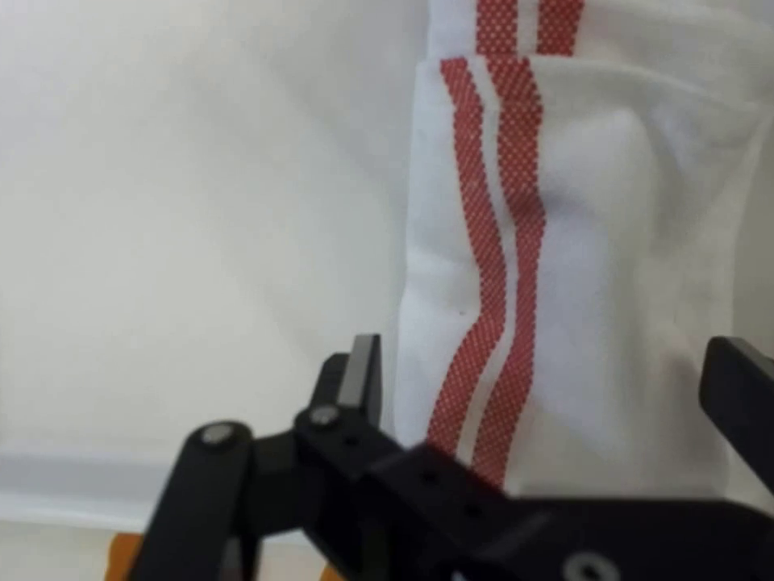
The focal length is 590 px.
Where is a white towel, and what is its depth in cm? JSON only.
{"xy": [593, 107], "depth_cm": 15.3}
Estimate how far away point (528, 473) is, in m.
0.171
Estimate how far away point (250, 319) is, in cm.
22.0
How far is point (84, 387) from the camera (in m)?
0.237
